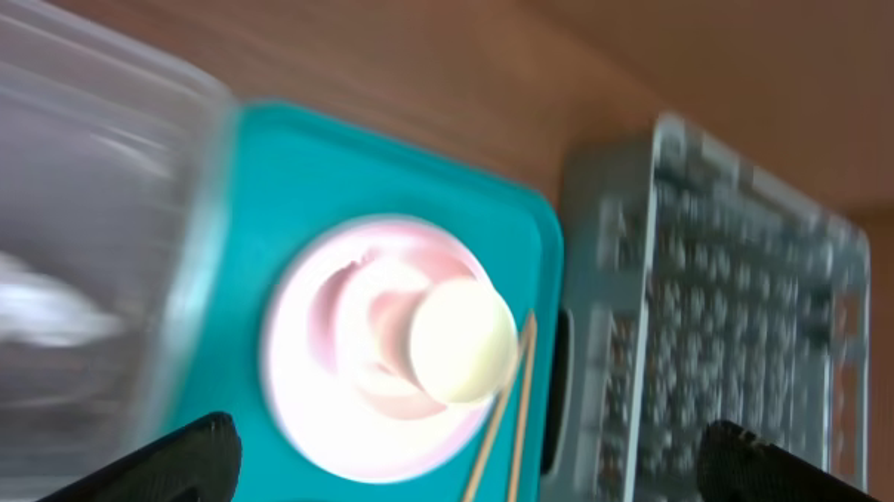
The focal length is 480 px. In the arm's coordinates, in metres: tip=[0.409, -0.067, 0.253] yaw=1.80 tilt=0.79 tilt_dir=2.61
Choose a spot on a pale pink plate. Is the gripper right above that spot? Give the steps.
Pale pink plate: at (375, 449)
Where the gripper would land: (237, 346)
Offset right in the picture ≈ 0.092 m
Offset up in the picture ≈ -0.076 m
Picture right, in the arm's axes = (cos(yaw), sin(yaw)) = (cos(1.80), sin(1.80)) = (-0.227, 0.974)
Picture up, in the arm's axes = (-sin(yaw), cos(yaw)) = (-0.974, -0.227)
Move = offset right * picture right + offset up * picture up = 0.092 * (-0.227, 0.974) + (-0.076) * (-0.974, -0.227) = (0.053, 0.107) m
Target = tip + move = (0.409, -0.067) + (0.053, 0.107) = (0.462, 0.040) m
Distance to move = sqrt(0.053^2 + 0.107^2) = 0.119 m
Lined up (within 0.02 m)? 0.119 >= 0.02, so no
